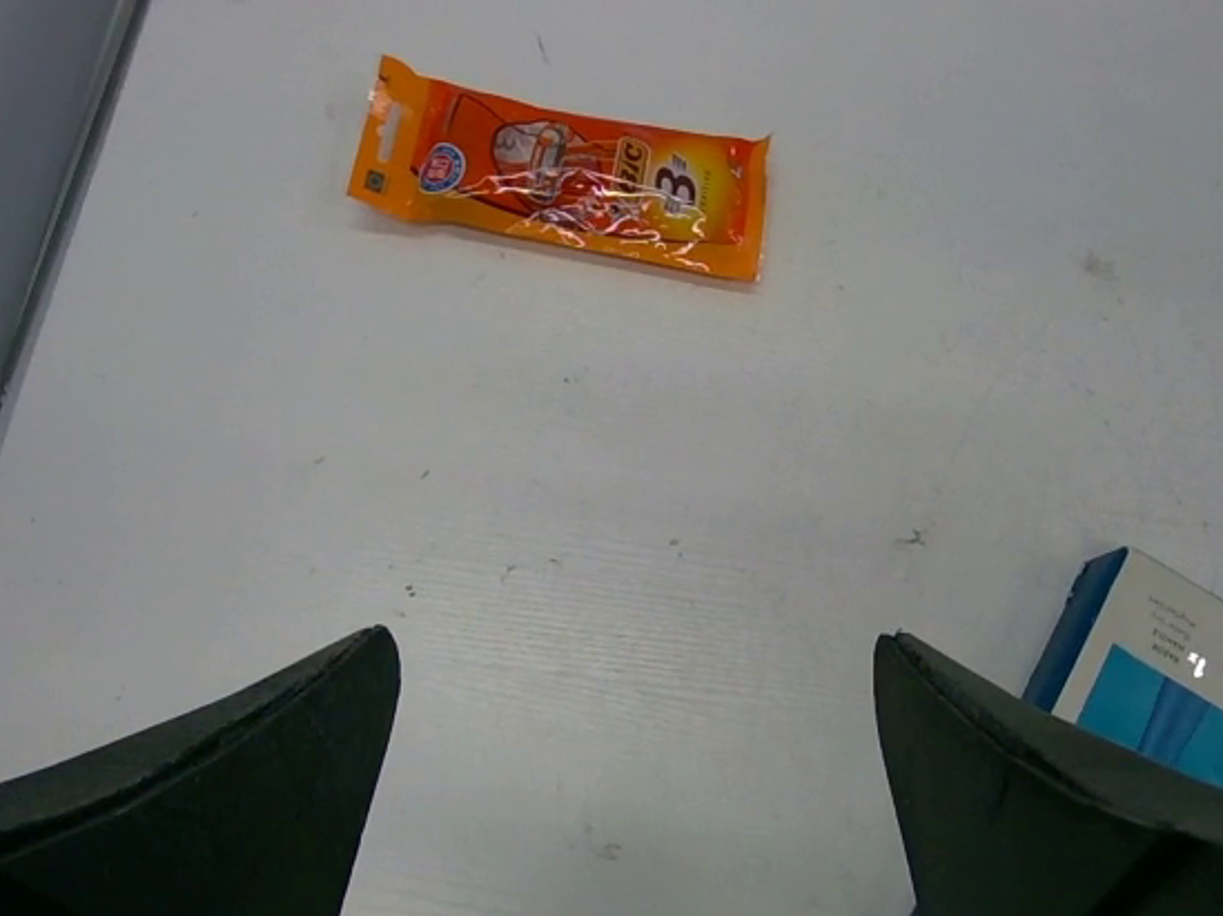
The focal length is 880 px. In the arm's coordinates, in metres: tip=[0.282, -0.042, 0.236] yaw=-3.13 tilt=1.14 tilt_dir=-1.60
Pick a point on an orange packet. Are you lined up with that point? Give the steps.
Orange packet: pixel (446, 154)
Spot straight below the gripper: (620, 721)
Gap right in the picture ≈ -0.084 m
Gap up in the picture ≈ 0.246 m
Picture right, in the arm's axes = (cos(yaw), sin(yaw)) = (cos(-3.13), sin(-3.13)) = (-1.000, -0.012)
Picture up, in the arm's axes = (-sin(yaw), cos(yaw)) = (0.012, -1.000)
Move = gap right × picture right + gap up × picture up = -0.084 × (-1.000, -0.012) + 0.246 × (0.012, -1.000) = (0.087, -0.245) m
New position = tip + move = (0.282, -0.042) + (0.087, -0.245) = (0.369, -0.287) m
Length of the move = √(0.087² + (-0.245)²) = 0.260 m
Lined up (within 0.02 m)? 0.260 ≥ 0.02, so no
